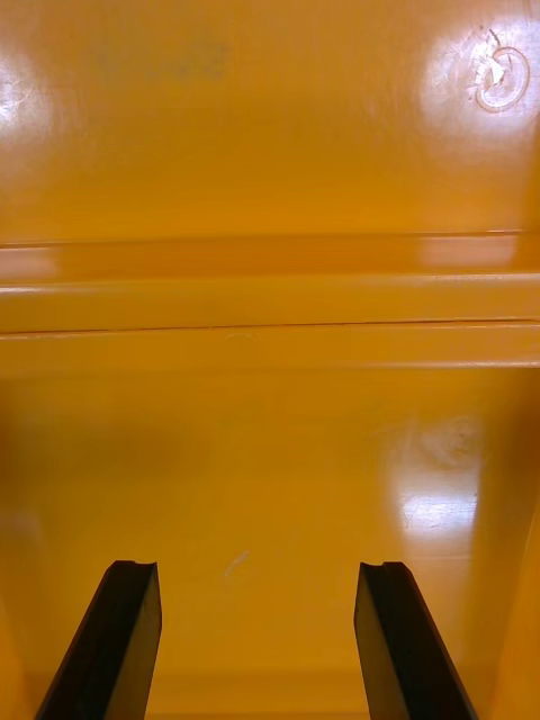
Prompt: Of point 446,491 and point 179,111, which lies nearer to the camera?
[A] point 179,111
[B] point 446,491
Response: [A]

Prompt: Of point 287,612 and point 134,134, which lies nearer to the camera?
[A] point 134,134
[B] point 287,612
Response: [A]

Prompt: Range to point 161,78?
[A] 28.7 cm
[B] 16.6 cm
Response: [B]

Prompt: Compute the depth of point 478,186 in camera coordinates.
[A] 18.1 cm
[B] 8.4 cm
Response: [A]

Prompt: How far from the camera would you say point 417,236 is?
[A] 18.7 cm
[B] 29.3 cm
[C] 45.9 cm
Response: [A]

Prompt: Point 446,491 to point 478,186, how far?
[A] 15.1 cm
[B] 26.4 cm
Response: [A]

